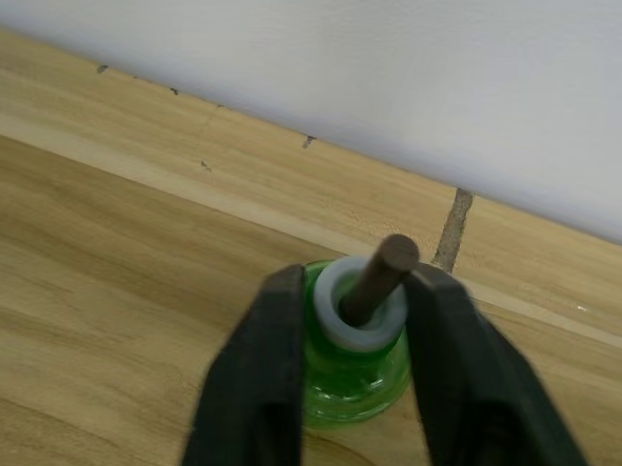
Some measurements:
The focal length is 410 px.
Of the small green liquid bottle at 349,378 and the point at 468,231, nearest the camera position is the small green liquid bottle at 349,378.
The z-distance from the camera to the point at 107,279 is 5.5 inches.
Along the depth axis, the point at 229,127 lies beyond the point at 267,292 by 4.9 inches.
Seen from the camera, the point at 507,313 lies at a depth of 6.3 inches.
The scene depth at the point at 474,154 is 8.0 inches.
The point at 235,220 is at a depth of 6.5 inches.
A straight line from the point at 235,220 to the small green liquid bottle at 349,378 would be 3.5 inches long.
